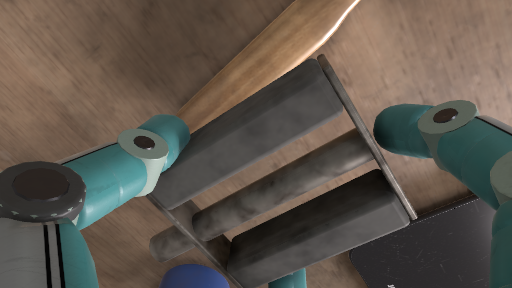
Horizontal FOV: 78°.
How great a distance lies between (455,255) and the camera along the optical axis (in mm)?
287

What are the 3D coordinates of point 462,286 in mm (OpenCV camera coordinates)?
(200, 138, 305)

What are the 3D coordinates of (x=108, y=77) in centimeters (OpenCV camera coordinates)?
(-11.5, -5.2, 24.4)

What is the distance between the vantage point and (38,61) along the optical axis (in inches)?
9.50

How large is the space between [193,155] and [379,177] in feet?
0.25

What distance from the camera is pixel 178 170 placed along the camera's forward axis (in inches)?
4.56

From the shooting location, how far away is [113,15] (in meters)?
0.22

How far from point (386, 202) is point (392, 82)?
0.475 ft

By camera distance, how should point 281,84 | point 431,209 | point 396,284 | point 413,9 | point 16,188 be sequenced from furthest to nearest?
point 396,284 → point 431,209 → point 413,9 → point 281,84 → point 16,188

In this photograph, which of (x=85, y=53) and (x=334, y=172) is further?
(x=85, y=53)

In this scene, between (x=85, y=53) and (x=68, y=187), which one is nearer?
(x=68, y=187)

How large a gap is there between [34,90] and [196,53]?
13.8cm

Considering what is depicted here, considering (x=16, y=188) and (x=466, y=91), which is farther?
(x=466, y=91)

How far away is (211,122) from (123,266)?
29.2cm

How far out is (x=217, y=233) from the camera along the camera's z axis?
13.6cm

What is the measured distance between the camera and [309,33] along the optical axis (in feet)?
0.61

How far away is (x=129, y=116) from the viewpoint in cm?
25.9

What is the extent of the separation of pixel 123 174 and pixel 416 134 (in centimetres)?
8.9

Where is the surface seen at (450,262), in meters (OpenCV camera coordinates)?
(0.180, 0.110, 0.291)

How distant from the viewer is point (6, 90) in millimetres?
254

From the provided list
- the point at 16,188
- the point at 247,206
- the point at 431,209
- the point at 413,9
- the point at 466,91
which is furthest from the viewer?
the point at 431,209

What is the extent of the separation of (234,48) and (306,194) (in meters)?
0.14

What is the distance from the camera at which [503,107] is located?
238mm
